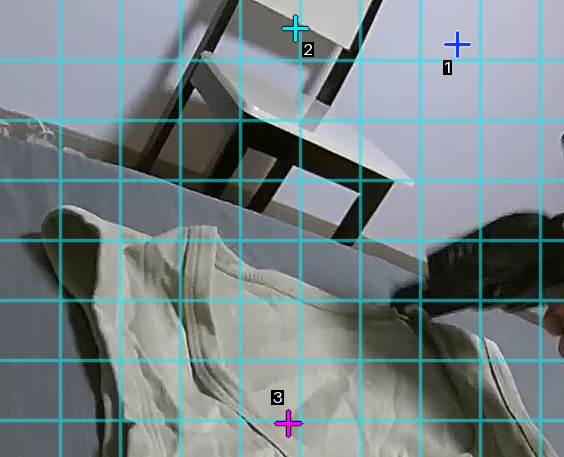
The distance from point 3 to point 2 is 1.4 m.
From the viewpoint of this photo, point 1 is 1.7 m away.
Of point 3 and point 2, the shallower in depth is point 3.
